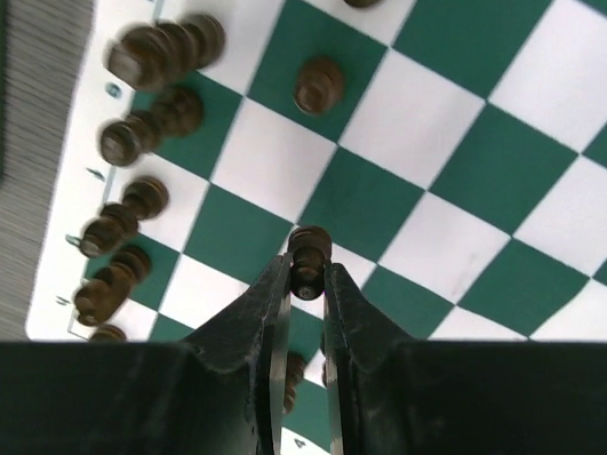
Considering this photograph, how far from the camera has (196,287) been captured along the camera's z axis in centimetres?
19.9

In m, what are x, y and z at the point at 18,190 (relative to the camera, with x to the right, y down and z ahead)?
(-0.120, -0.016, 0.189)

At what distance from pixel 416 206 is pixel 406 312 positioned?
0.163ft

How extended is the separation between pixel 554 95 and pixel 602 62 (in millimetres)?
16

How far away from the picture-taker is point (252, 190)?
17.3 centimetres

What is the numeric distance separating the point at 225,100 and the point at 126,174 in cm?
5.2

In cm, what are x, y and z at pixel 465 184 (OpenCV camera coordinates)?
(5.9, -1.5, 15.9)

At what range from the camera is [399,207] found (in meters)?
0.167

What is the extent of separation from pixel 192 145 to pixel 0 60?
7.4 centimetres

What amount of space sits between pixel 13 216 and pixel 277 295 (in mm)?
149

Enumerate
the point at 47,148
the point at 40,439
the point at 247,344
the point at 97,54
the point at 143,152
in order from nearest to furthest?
the point at 40,439 < the point at 247,344 < the point at 143,152 < the point at 97,54 < the point at 47,148

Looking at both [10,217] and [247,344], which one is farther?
[10,217]

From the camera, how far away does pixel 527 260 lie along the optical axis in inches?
6.68

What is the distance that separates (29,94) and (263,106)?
0.296 ft

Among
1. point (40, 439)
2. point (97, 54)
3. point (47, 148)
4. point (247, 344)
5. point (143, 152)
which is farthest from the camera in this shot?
point (47, 148)

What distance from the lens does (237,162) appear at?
16.8cm

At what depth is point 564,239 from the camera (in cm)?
16.4

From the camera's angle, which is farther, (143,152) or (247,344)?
(143,152)

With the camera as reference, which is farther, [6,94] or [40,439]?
[6,94]

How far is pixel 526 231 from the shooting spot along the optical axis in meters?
0.164

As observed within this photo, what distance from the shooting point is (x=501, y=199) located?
16.0 centimetres

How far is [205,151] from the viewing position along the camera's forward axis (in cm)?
16.8

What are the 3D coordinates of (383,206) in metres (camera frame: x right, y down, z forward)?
(0.030, -0.008, 0.168)
